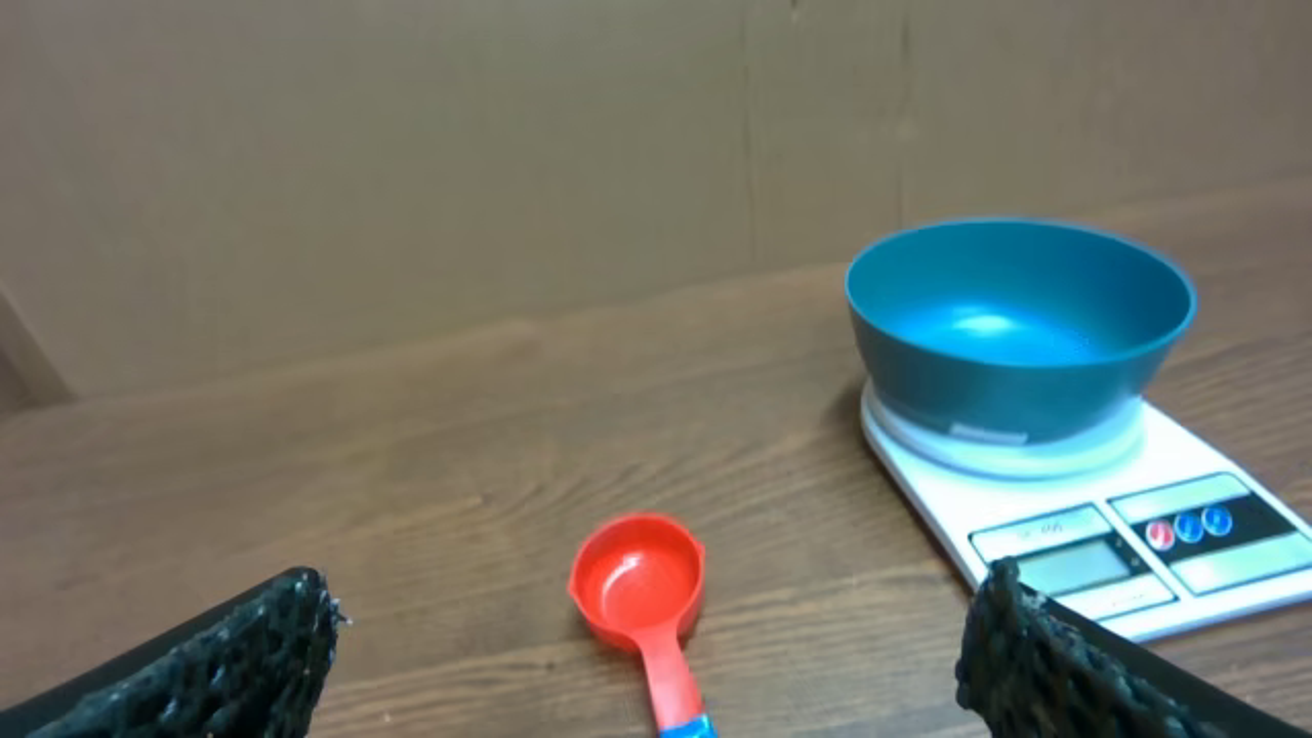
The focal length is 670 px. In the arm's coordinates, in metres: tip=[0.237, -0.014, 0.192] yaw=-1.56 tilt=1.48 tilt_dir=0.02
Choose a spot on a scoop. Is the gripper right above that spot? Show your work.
Scoop: at (636, 577)
Going straight down, the gripper lands: below the picture
Gap right in the picture ≈ -0.034 m
Gap up in the picture ≈ 0.171 m
Picture right, in the arm's axes = (cos(yaw), sin(yaw)) = (cos(-1.56), sin(-1.56)) = (0.011, -1.000)
Picture up, in the arm's axes = (-sin(yaw), cos(yaw)) = (1.000, 0.011)
Move = gap right × picture right + gap up × picture up = -0.034 × (0.011, -1.000) + 0.171 × (1.000, 0.011) = (0.171, 0.036) m
New position = tip + move = (0.237, -0.014) + (0.171, 0.036) = (0.408, 0.022) m
Distance to move = √(0.171² + 0.036²) = 0.175 m
Lined up (within 0.02 m)? 0.175 ≥ 0.02, so no
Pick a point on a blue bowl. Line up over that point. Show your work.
Blue bowl: at (1021, 316)
Going straight down, the gripper lands: below the picture
Gap right in the picture ≈ 0.214 m
Gap up in the picture ≈ 0.313 m
Picture right, in the arm's axes = (cos(yaw), sin(yaw)) = (cos(-1.56), sin(-1.56)) = (0.011, -1.000)
Picture up, in the arm's axes = (-sin(yaw), cos(yaw)) = (1.000, 0.011)
Move = gap right × picture right + gap up × picture up = 0.214 × (0.011, -1.000) + 0.313 × (1.000, 0.011) = (0.315, -0.211) m
New position = tip + move = (0.237, -0.014) + (0.315, -0.211) = (0.552, -0.225) m
Distance to move = √(0.315² + (-0.211)²) = 0.379 m
Lined up already (within 0.02 m)? 0.379 ≥ 0.02, so no
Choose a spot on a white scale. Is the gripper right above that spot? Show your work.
White scale: at (1151, 536)
Going straight down, the gripper lands: below the picture
Gap right in the picture ≈ 0.209 m
Gap up in the picture ≈ 0.157 m
Picture right, in the arm's axes = (cos(yaw), sin(yaw)) = (cos(-1.56), sin(-1.56)) = (0.011, -1.000)
Picture up, in the arm's axes = (-sin(yaw), cos(yaw)) = (1.000, 0.011)
Move = gap right × picture right + gap up × picture up = 0.209 × (0.011, -1.000) + 0.157 × (1.000, 0.011) = (0.159, -0.207) m
New position = tip + move = (0.237, -0.014) + (0.159, -0.207) = (0.396, -0.221) m
Distance to move = √(0.159² + (-0.207)²) = 0.261 m
Lined up (within 0.02 m)? 0.261 ≥ 0.02, so no
